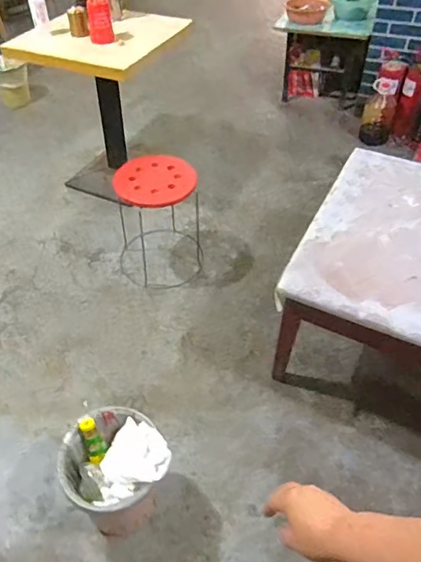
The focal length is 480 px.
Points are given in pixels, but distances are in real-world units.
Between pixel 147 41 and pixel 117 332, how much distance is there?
3.779ft

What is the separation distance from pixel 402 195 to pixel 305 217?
596 mm

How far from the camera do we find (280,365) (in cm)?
159.1

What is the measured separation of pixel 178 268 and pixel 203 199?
62.0 cm

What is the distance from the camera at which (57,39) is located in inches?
76.32

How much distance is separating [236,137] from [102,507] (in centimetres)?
203.4

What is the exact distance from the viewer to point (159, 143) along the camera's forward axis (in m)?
2.820

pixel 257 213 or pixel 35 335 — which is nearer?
pixel 35 335

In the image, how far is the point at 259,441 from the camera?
4.844 feet

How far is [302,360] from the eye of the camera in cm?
172.2

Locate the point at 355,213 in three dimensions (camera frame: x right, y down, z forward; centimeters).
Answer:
(44.9, -21.0, 151.3)

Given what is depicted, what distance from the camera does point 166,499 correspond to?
130.5cm

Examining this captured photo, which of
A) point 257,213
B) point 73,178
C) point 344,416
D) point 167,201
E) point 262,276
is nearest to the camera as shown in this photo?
point 344,416

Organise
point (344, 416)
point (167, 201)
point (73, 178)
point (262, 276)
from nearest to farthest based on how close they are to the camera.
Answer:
point (344, 416)
point (167, 201)
point (262, 276)
point (73, 178)

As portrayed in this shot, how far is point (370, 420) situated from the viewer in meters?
1.532

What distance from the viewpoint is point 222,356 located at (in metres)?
1.682

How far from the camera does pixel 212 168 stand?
251.2cm

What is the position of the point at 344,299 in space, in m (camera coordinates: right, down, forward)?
(0.348, 0.047, 1.288)

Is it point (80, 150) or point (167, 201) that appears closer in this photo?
point (167, 201)

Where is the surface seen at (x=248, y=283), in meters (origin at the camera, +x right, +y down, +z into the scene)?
(0.151, 0.006, 1.961)

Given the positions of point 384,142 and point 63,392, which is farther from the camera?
point 384,142

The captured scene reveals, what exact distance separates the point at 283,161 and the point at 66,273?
4.356ft

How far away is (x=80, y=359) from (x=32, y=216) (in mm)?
961
